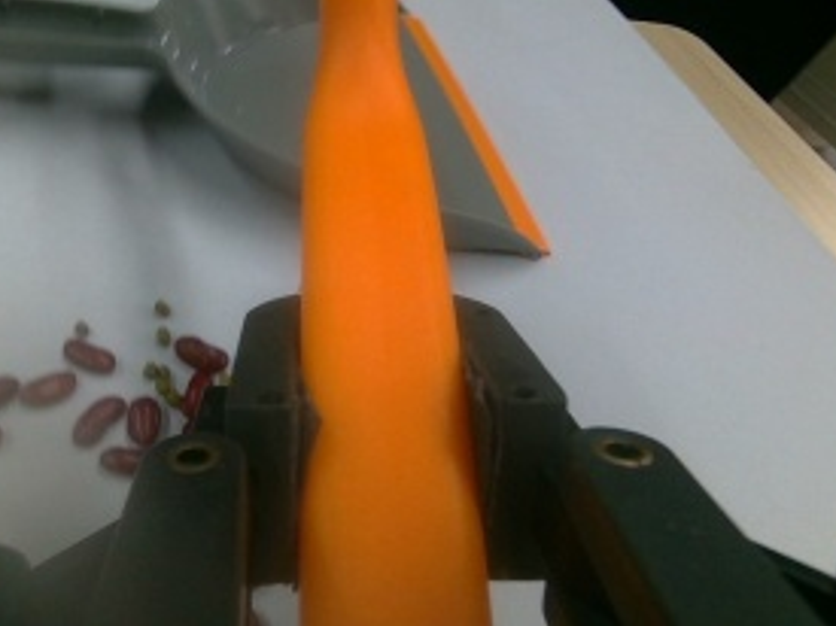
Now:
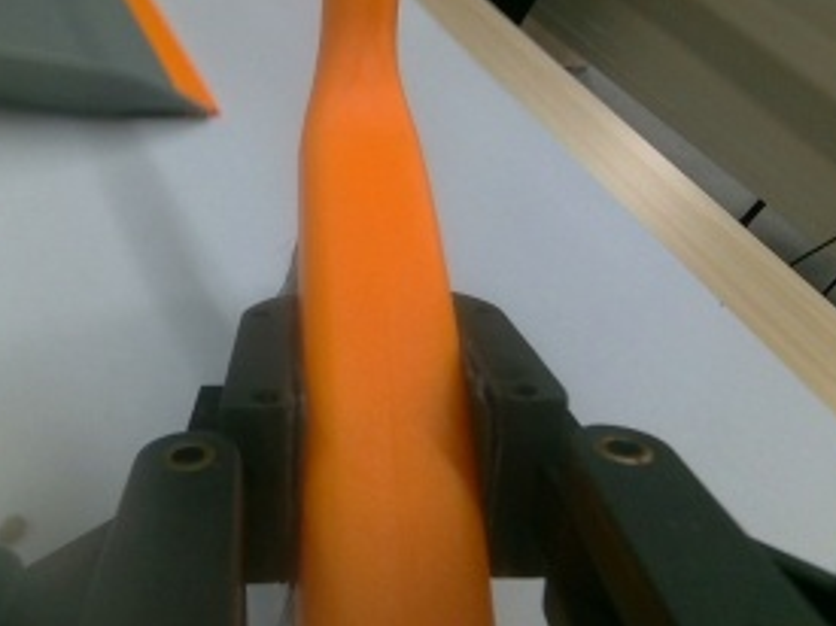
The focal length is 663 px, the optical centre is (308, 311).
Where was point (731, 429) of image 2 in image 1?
out of view
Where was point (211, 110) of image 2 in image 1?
[544, 251]
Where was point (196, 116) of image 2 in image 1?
[529, 256]
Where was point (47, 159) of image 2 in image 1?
hidden
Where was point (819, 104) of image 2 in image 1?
out of view
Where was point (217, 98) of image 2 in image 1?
[549, 241]
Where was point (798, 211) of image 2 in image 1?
out of view
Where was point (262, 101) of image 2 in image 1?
[586, 242]
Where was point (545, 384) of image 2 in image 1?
on the gripper
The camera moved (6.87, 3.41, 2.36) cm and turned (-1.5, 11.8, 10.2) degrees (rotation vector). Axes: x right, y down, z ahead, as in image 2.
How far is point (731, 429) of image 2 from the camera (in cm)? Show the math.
In image 1: out of view, so can't triangulate
Depth by eye ~ 20.7 cm
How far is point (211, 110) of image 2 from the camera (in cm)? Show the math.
In image 1: (544, 251)
Lens distortion: small
Without the rotation = (544, 251) rotated by (1.5, -11.8, -10.2) degrees = (385, 209)
Shift in x = 385 - 211 = 174 px
Pixels from centre = 385 - 308 = 77 px
Depth = (focal length * move right - pixels from centre * move ahead) / shift = (663 * 6.87 - 77 * 2.36) / 174 = (4554.81 - 181.72) / 174 = 4373.09 / 174 = 25.1 cm
